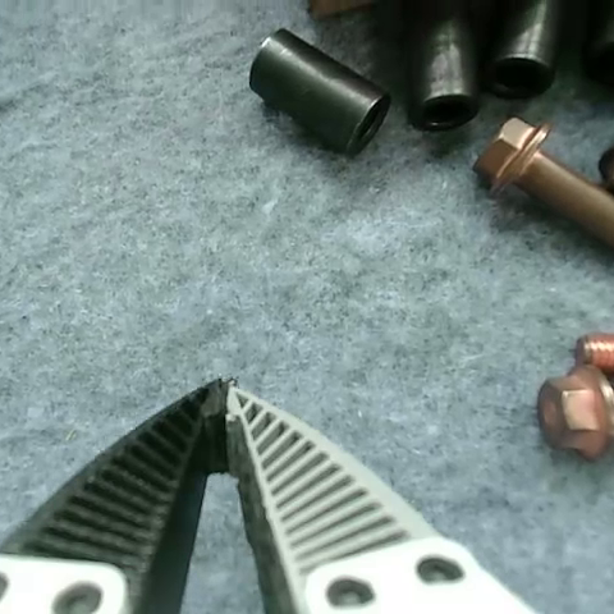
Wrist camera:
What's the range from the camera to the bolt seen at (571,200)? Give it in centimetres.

13.6 centimetres from the camera.

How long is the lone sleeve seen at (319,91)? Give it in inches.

Probably 1.5 inches.

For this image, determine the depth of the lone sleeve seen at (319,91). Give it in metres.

Looks like 0.145 metres.

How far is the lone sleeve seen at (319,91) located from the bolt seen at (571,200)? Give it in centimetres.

Roughly 6.6 centimetres in a straight line.

